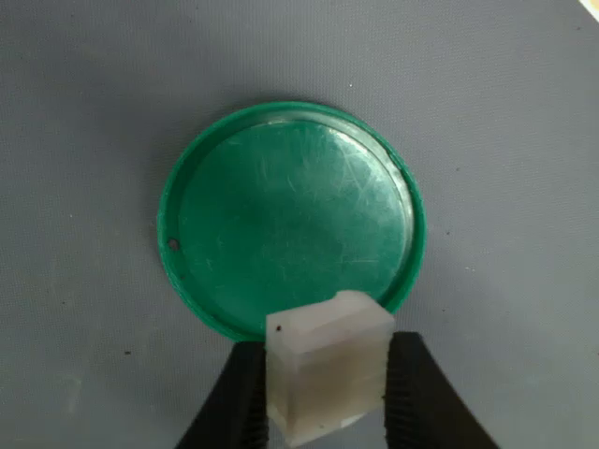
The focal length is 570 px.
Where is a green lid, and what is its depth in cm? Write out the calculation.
Location: (292, 206)
Endpoints: (159, 244), (417, 189)
Size in the image = sqrt((417 - 159)^2 + (244 - 189)^2) = 264 px
True size ≈ 8.7 cm
Depth = focal length * true size / size in the image = 570 * 8.7 / 264 = 18.8 cm
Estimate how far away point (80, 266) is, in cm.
19.9
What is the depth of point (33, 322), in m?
0.206
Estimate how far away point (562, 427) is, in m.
0.219
